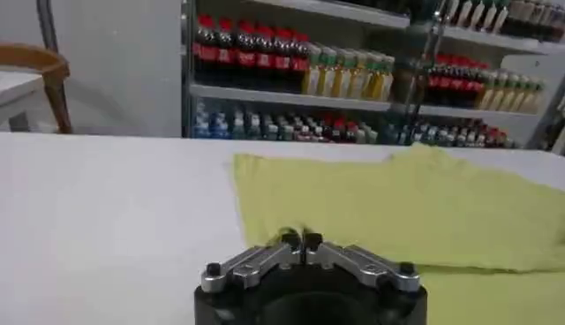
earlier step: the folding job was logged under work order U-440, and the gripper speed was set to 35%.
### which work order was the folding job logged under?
it was logged under work order U-440.

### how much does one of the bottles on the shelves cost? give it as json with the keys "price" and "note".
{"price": null, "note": "can't tell the price from the photo"}

### In the actual world, the surface at (198,89) is how far from the point at (424,212)? [centimetres] Roughly is fine. Leave out the unit.
97

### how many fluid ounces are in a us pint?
there are 16 us fluid ounces in a us pint.

### Say the depth of the point at (424,212). [centimetres] Roughly is fine. Leave out the unit.
35

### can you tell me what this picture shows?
a robot gripper is in front of a white table with a yellowish-green cloth on it, and there are shelves full of bottled drinks in the background.

### Depth order question: does the surface at (246,21) come after the surface at (538,26) going away from the camera? True or false?
False

### which is nearer, the surface at (414,251) or the surface at (67,81)
surface at (414,251)

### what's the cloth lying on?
it's lying on a white tabletop.

